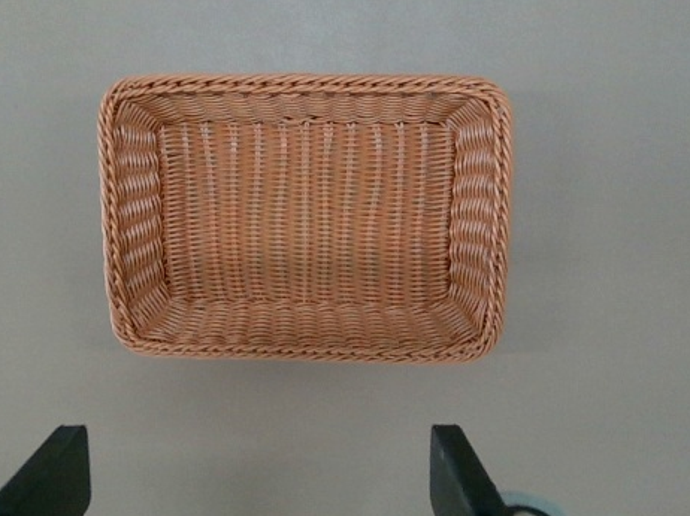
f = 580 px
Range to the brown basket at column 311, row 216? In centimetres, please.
54.9cm.
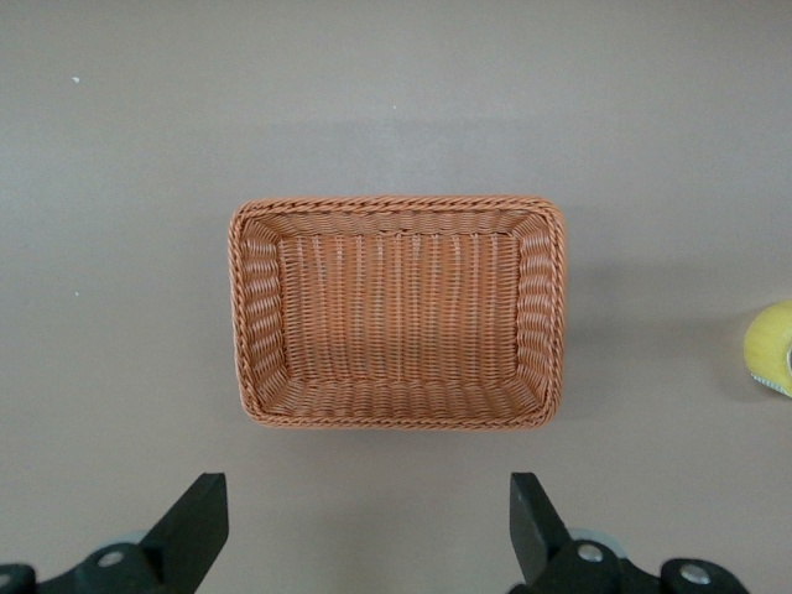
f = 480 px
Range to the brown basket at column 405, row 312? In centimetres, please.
55.8cm.
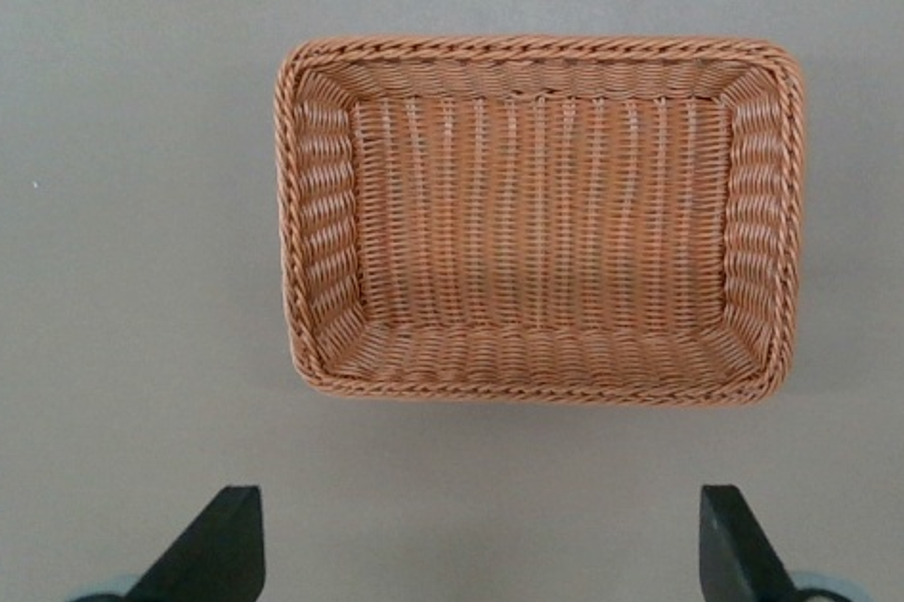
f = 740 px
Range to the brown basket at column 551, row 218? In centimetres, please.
54.9cm.
